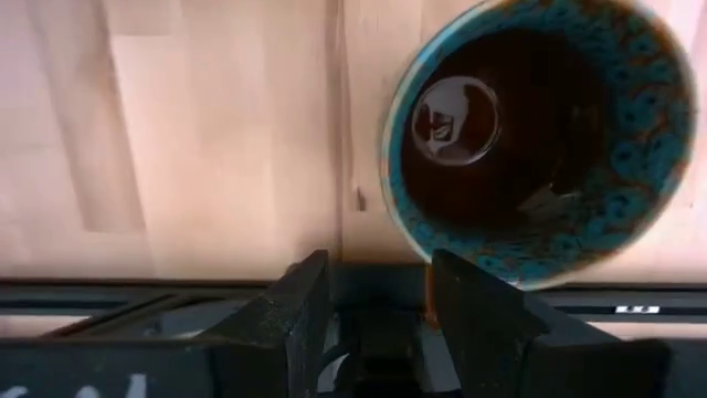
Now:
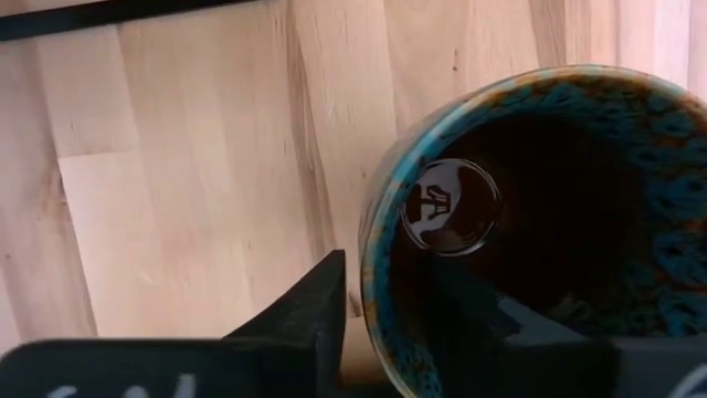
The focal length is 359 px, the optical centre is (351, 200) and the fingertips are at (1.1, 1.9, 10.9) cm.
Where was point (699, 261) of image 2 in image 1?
[642, 164]
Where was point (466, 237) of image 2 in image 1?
[468, 149]
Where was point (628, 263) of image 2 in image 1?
[592, 168]
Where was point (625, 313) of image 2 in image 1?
[579, 205]
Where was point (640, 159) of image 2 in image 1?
[615, 77]
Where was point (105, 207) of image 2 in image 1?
[150, 86]
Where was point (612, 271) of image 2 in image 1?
[580, 177]
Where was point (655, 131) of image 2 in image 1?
[631, 50]
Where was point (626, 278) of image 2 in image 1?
[588, 179]
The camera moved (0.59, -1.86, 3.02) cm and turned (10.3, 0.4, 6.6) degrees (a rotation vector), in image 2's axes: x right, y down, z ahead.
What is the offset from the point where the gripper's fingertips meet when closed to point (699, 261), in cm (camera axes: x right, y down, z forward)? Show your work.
Same point in image 1: (642, 164)
Lens distortion: small
Without the rotation = (642, 164) rotated by (-10.3, -0.4, -6.6) degrees = (633, 196)
Disparity in x = 633 - 699 = -66 px
Pixels from centre = 633 - 351 = 282 px
Depth = (focal length * move right - pixels from centre * move ahead) / disparity = (359 * 0.59 - 282 * 3.02) / (-66) = (211.81 - 851.64) / (-66) = -639.83 / (-66) = 9.7 cm
Right of the camera: about 9.6 cm
Down from the camera: about 1.7 cm
From the fingertips = (right, down, depth) - fingertips = (9.6, 1.7, 9.7) - (1.1, 1.9, 10.9) = (8.5, -0.2, -1.2) cm
Would closing now pinch that exact spot? no
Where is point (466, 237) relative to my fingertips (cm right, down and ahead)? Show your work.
Same point in image 1: (468, 149)
Lens distortion: small
Without the rotation = (468, 149) rotated by (-10.3, -0.4, -6.6) degrees = (461, 201)
Disparity in y = 201 - 237 = -36 px
Pixels from centre = 201 - 200 = 1 px
Depth = (focal length * move down - pixels from centre * move ahead) / disparity = (359 * (-1.86) - 1 * 3.02) / (-36) = (-667.74 - 3.02) / (-36) = -670.76 / (-36) = 18.6 cm
Right of the camera = (x - centre x) * depth / focal length = (466 - 351) * 18.6 / 359 = 6.0 cm
Down from the camera = (y - centre y) * depth / focal length = (237 - 200) * 18.6 / 359 = 1.9 cm
From the fingertips = (right, down, depth) - fingertips = (6.0, 1.9, 18.6) - (1.1, 1.9, 10.9) = (4.9, 0.0, 7.7) cm
Would closing now pinch that exact spot? no
